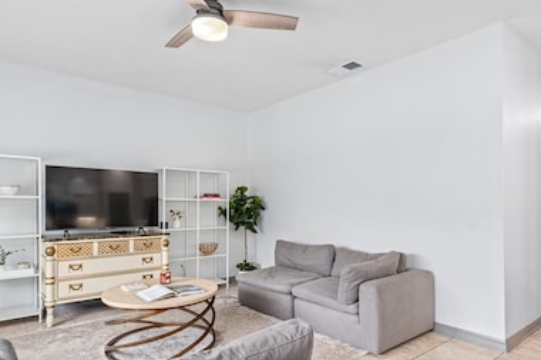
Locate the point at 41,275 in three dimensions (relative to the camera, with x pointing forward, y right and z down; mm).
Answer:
(3907, -2517, 1067)

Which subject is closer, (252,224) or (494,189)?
(494,189)

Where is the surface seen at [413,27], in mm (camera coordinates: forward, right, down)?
(3331, 1262, -1319)

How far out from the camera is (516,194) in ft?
10.8

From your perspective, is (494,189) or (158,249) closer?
(494,189)

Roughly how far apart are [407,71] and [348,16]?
3.66 ft

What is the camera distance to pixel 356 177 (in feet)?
14.3

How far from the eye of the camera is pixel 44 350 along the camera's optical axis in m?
3.01

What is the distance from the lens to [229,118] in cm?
605

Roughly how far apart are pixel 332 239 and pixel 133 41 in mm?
3139

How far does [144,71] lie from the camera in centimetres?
443

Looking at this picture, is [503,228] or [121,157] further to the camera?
[121,157]

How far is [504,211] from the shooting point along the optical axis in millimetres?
3106

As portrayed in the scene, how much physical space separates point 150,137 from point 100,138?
66 centimetres

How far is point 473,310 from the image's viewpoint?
10.5ft

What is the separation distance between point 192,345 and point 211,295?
466 mm

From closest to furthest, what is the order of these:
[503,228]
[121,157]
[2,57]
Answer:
[503,228] → [2,57] → [121,157]

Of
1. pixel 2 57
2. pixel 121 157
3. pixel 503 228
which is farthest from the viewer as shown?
pixel 121 157

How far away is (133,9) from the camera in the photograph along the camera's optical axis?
10.1 ft

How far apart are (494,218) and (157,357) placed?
3112 mm

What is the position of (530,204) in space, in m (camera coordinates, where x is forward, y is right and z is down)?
(3.49, 2.52, 0.25)

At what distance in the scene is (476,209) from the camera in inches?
129

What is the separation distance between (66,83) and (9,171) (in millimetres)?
1235
